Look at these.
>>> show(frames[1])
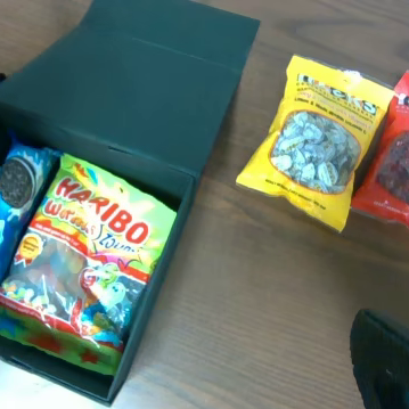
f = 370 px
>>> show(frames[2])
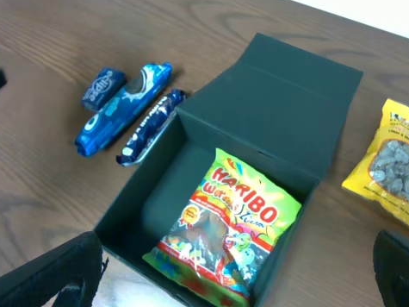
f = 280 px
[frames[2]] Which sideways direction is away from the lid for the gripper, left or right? Left.
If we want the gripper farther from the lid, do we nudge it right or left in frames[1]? Right.
